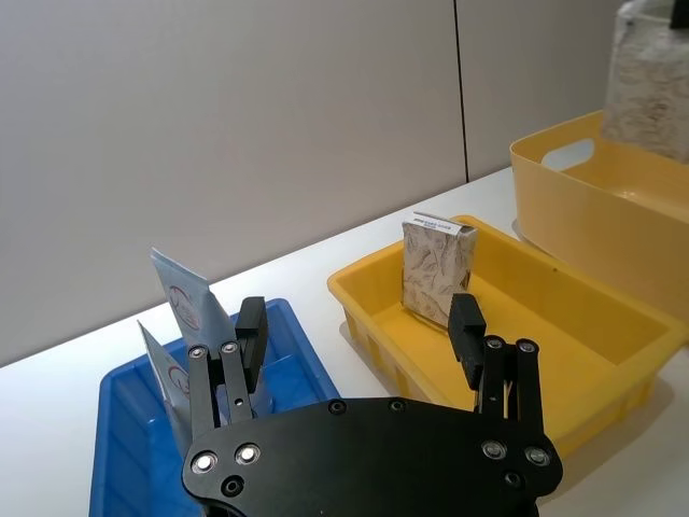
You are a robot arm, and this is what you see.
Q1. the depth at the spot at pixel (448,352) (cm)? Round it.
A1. 40 centimetres.

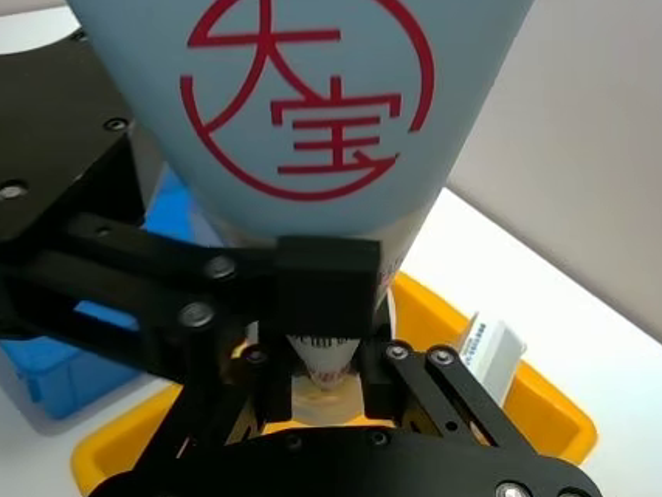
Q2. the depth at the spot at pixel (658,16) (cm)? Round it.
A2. 42 centimetres.

